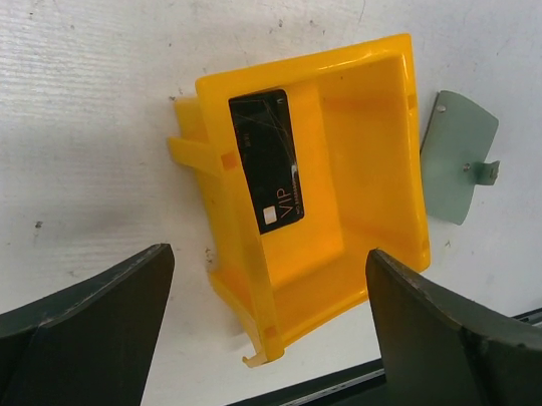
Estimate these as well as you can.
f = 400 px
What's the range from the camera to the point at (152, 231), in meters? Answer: 0.235 meters
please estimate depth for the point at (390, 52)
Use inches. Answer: 7.8 inches
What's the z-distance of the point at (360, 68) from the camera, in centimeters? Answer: 22.7 centimeters
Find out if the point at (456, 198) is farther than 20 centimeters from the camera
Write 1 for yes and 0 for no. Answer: 1
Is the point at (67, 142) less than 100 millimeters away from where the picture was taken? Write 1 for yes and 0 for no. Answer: 0
